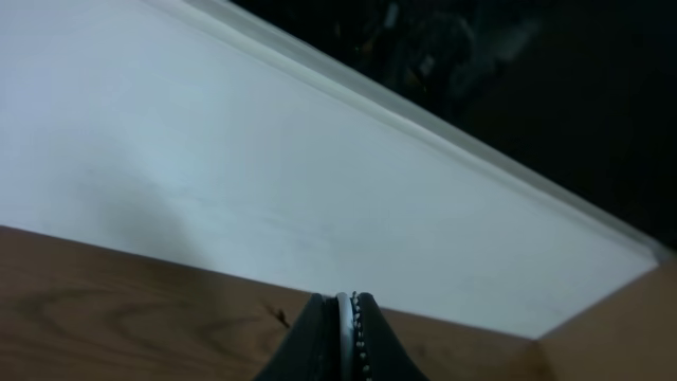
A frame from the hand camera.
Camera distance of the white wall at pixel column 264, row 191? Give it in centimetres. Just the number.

47.2

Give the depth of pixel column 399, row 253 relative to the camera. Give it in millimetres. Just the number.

604

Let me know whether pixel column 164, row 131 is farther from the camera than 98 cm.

no

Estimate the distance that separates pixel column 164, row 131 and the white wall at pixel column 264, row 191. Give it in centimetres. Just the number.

14.3

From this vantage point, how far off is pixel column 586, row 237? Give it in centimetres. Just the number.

66.3

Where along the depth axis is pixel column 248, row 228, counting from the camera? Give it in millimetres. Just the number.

512

